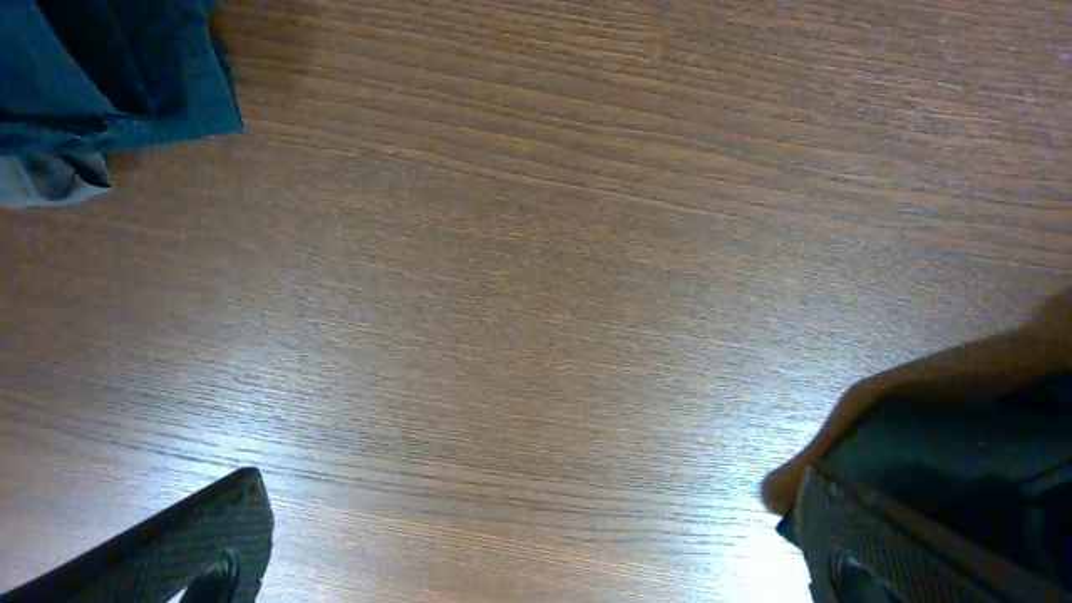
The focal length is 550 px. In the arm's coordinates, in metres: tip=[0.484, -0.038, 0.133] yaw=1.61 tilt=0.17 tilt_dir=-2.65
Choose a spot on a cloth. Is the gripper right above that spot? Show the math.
Cloth: pixel (113, 64)
Spot straight below the gripper: (559, 282)
Gap right in the picture ≈ -0.146 m
Gap up in the picture ≈ 0.080 m
Picture right, in the arm's axes = (cos(yaw), sin(yaw)) = (cos(1.61), sin(1.61)) = (-0.039, 0.999)
Picture up, in the arm's axes = (-sin(yaw), cos(yaw)) = (-0.999, -0.039)
Move = gap right × picture right + gap up × picture up = -0.146 × (-0.039, 0.999) + 0.080 × (-0.999, -0.039) = (-0.074, -0.149) m
Target = tip + move = (0.484, -0.038) + (-0.074, -0.149) = (0.410, -0.187) m
Distance to move = √((-0.074)² + (-0.149)²) = 0.166 m
Lined up (within 0.02 m)? 0.166 ≥ 0.02, so no
